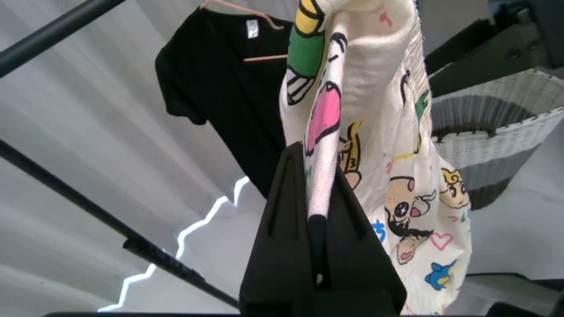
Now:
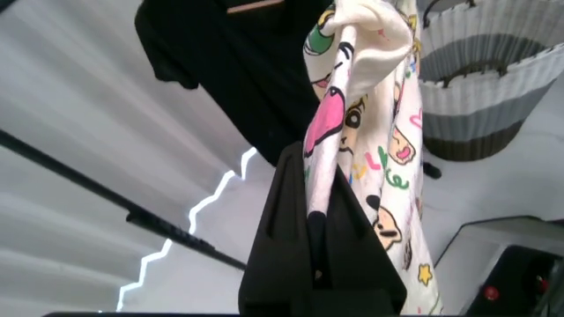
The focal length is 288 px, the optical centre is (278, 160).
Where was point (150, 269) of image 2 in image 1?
[131, 291]
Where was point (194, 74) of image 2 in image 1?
[204, 109]
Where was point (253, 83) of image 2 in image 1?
[259, 123]
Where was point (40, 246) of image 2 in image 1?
[23, 260]
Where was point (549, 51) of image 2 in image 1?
[534, 119]
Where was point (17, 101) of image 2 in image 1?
[28, 114]
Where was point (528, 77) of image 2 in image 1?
[515, 140]
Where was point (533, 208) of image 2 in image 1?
[518, 264]
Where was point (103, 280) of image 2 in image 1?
[82, 299]
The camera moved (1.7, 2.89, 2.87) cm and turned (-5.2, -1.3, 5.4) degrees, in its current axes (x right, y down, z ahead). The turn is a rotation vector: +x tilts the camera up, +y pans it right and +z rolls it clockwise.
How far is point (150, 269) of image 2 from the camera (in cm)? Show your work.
In image 1: (131, 291)
Lens distortion: small
Without the rotation = (131, 291) rotated by (5.2, 1.3, -5.4) degrees = (156, 272)
Shift in x = 156 - 150 = 6 px, too small to triangulate
Depth: about 146.6 cm
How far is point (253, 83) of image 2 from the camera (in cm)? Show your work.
In image 1: (259, 123)
Lens distortion: small
Without the rotation = (259, 123) rotated by (5.2, 1.3, -5.4) degrees = (261, 98)
Shift in y = 98 - 83 = 15 px
Pixels from centre = 98 - 160 = -62 px
Depth = (focal length * move down - pixels from centre * move ahead) / shift = (288 * 2.89 - (-62) * 2.87) / 15 = (832.32 - (-177.94)) / 15 = 1010.26 / 15 = 67.4 cm
